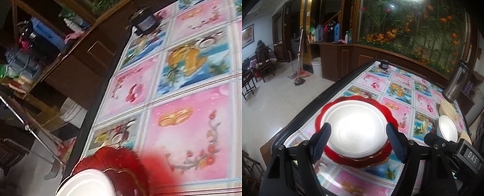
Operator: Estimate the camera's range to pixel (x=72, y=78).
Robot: Pixel (x=72, y=78) has a depth from the camera of 1.74 m.
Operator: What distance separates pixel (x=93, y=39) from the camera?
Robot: Along the camera's viewing axis, pixel (x=93, y=39) is 1.56 m out.
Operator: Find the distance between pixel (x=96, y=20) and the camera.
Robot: From the viewpoint of this photo, pixel (x=96, y=20) is 1.50 m away.
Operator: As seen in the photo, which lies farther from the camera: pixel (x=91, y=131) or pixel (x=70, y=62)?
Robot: Of the pair pixel (x=91, y=131) and pixel (x=70, y=62), the one farther out is pixel (x=70, y=62).
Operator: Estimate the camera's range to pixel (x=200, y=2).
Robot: The distance from the camera to pixel (x=200, y=2) is 0.51 m.
